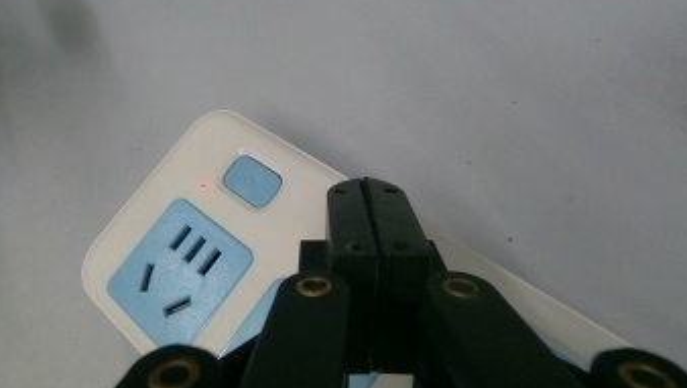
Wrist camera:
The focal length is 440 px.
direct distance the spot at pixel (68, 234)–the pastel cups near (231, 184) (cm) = Not visible
true distance the spot at pixel (580, 194) to the spot at pixel (332, 177) (cm) = 7.5
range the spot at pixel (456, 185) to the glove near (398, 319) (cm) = No glove in view
can see the blue button = Yes
